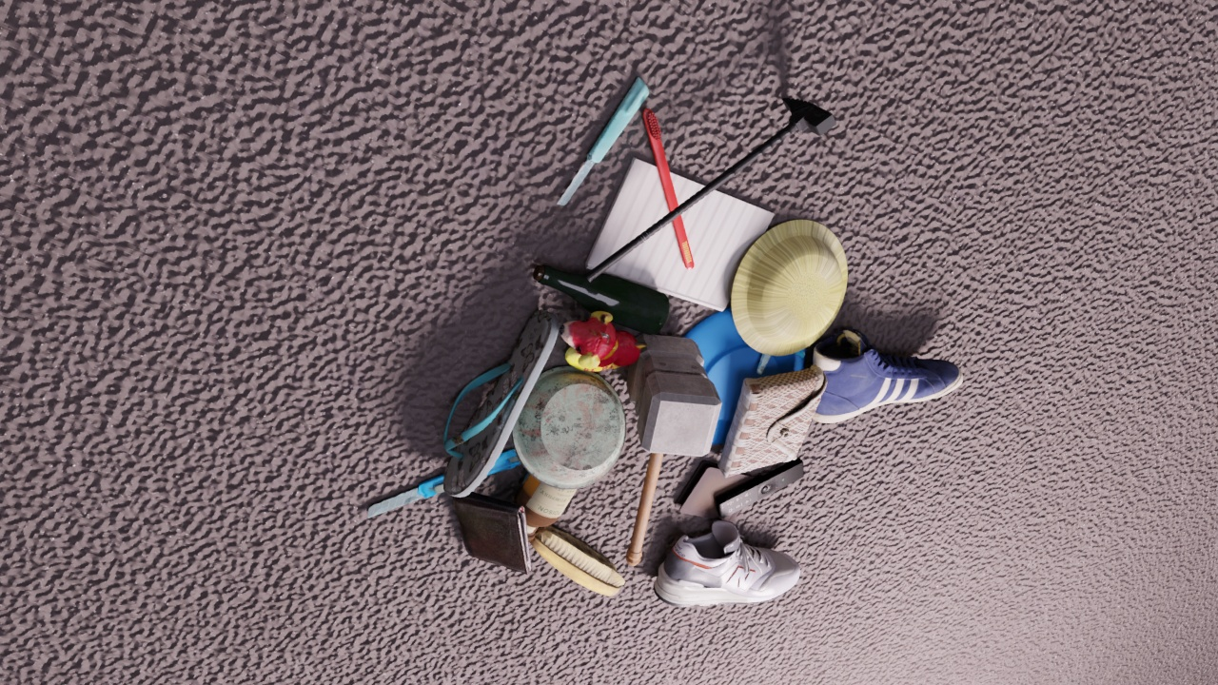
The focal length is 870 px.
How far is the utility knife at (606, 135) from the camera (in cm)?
97.8
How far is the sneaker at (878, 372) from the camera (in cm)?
123.8
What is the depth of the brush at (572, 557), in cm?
125.0
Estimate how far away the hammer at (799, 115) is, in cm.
100.4
